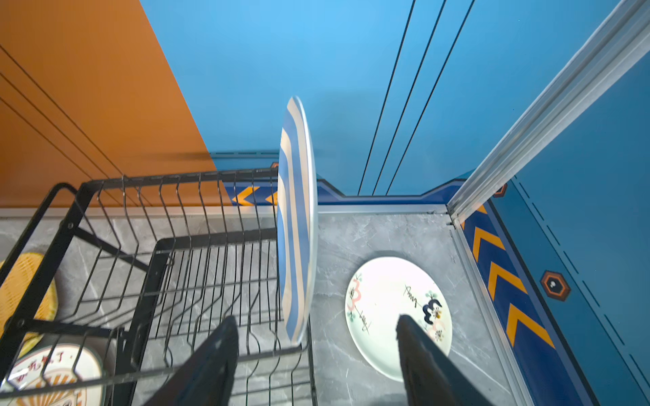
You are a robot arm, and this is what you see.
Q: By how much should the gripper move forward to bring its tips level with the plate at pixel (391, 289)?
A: 27.0 cm.
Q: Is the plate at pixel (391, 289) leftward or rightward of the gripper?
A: Right.
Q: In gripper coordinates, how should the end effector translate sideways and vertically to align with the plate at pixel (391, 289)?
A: 15.4 cm to the right, 27.9 cm down.
